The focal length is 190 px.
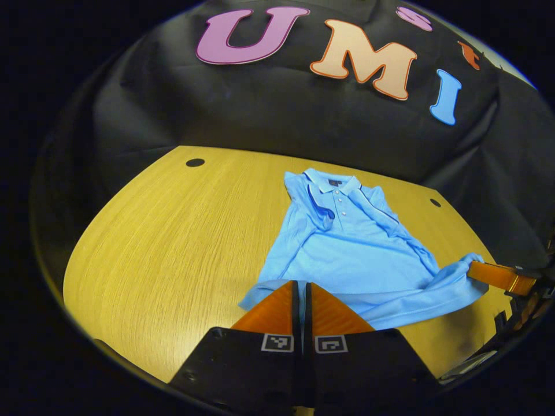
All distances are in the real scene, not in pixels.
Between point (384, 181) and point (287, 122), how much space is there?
389 mm

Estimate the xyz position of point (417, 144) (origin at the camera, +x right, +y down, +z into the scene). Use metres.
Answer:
(0.491, -0.269, 0.489)

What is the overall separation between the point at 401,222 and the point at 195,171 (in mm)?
534

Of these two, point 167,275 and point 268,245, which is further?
point 268,245

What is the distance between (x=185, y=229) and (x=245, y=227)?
0.106 meters

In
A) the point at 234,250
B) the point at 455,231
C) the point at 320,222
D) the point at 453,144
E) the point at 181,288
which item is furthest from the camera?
the point at 453,144

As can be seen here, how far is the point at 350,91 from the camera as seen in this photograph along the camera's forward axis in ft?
1.316

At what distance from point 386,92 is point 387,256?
1.743 ft

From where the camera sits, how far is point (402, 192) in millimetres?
508

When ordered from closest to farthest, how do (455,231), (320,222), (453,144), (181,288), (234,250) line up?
1. (181,288)
2. (234,250)
3. (320,222)
4. (455,231)
5. (453,144)

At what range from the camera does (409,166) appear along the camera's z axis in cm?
56.3

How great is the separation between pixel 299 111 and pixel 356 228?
398mm

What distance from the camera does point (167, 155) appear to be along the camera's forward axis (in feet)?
1.673

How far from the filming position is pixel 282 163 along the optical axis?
1.743 feet

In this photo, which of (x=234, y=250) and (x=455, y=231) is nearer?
(x=234, y=250)

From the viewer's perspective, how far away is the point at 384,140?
0.506 metres

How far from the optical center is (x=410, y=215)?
400 millimetres

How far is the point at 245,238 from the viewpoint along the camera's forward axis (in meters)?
0.288

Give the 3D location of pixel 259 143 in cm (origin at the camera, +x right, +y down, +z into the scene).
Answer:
(-6.2, -22.6, 54.3)

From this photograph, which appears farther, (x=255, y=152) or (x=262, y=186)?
(x=255, y=152)

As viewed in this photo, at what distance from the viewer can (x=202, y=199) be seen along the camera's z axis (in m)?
0.357

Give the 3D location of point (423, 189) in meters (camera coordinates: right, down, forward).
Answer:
(0.584, -0.092, 0.574)

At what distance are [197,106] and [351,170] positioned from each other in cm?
55.6
